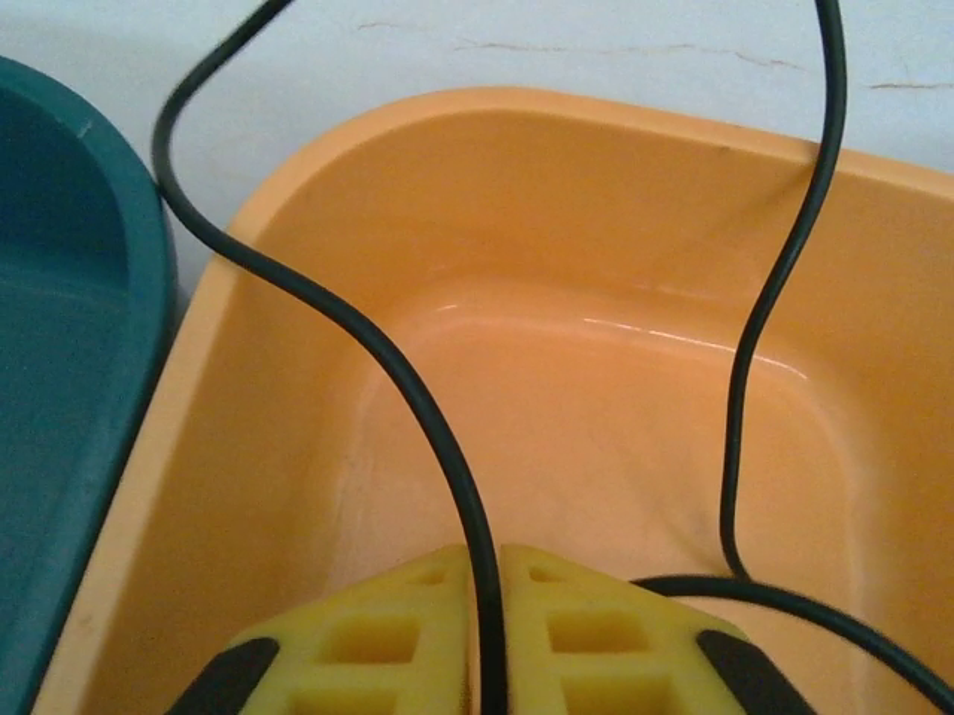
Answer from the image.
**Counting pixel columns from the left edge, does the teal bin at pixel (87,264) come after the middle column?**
no

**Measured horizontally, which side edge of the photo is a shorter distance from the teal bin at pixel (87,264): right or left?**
left

